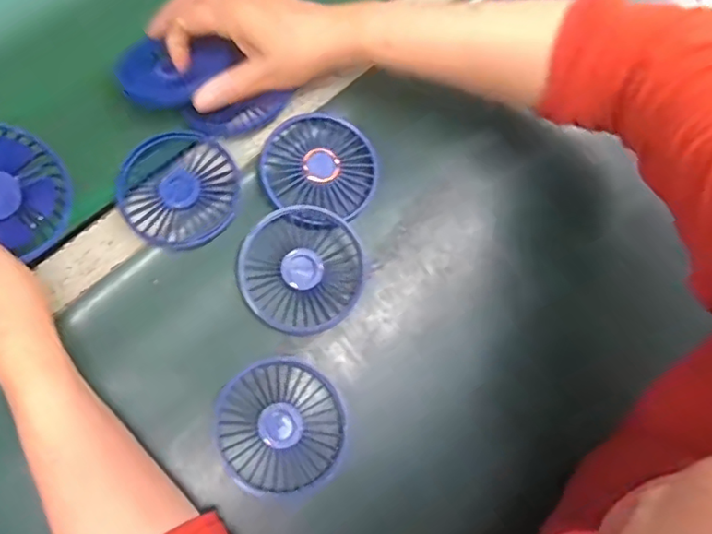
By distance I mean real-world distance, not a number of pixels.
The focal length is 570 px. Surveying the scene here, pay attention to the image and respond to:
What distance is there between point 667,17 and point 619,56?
3.4cm

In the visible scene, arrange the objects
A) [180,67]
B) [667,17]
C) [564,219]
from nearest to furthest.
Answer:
[667,17], [180,67], [564,219]

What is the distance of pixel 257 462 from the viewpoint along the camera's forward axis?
387 millimetres

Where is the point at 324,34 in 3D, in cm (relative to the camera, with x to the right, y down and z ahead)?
(-2.3, -16.2, 39.5)

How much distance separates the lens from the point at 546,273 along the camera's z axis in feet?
1.471

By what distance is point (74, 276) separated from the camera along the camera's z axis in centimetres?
38.4

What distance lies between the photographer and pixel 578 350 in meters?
0.452

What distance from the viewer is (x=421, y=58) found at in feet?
1.313

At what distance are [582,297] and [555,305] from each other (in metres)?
0.019

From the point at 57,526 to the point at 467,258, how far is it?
32.0 centimetres

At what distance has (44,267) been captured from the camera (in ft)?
1.252

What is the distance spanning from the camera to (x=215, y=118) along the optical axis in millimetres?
420

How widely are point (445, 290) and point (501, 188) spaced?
0.107 metres

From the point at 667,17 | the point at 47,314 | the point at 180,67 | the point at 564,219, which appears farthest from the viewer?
the point at 564,219

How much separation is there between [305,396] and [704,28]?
1.079 ft

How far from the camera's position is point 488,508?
447 millimetres

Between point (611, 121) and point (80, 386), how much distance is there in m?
0.389

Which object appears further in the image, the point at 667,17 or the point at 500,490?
the point at 500,490

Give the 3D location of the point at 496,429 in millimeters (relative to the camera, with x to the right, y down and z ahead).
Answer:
(103, 121, 456)

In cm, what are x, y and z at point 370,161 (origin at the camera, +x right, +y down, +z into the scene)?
(0.9, -8.0, 43.9)

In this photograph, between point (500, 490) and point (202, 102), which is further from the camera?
point (500, 490)

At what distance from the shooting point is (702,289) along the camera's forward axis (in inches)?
12.11
